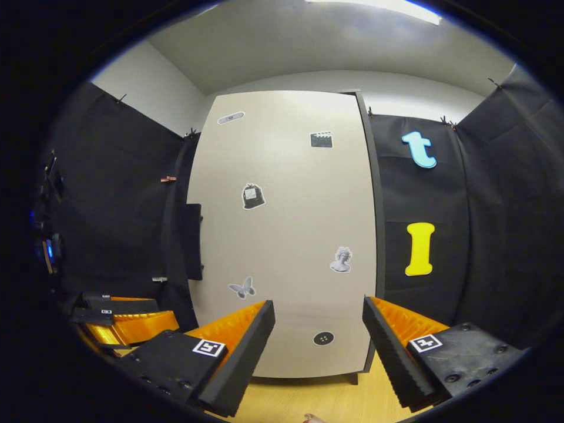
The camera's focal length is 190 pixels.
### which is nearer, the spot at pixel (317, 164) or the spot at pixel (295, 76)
spot at pixel (317, 164)

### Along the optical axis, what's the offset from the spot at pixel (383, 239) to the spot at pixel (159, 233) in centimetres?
74.8

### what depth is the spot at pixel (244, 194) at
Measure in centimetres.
36.8

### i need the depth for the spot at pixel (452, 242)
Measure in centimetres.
71.5

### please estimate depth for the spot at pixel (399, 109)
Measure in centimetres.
97.2

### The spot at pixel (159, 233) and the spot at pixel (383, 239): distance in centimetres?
123.0

